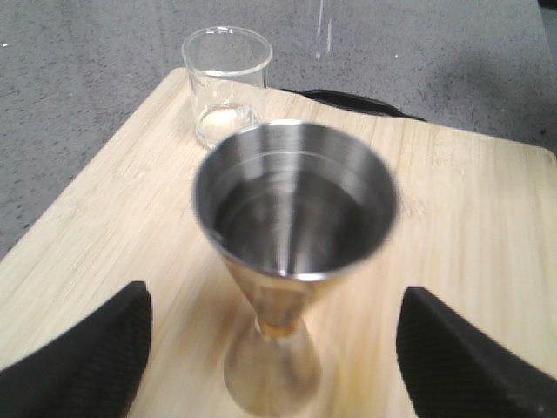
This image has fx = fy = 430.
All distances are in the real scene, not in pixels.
Q1. how far point 526,244 from point 414,354
A1. The straight-line distance between point 526,244 and point 414,354 is 17.2 cm.

Q2. Relative to the camera, is point 16,63 farther off than point 414,354? (yes/no)
A2. Yes

Q3. Who's closer to the camera, point 340,54 or point 526,244?
A3. For point 340,54 versus point 526,244, closer to the camera is point 526,244.

Q4. Give the 3D distance separating point 209,237 and point 453,146.
A4. The segment joining point 209,237 and point 453,146 has a length of 23.3 cm.

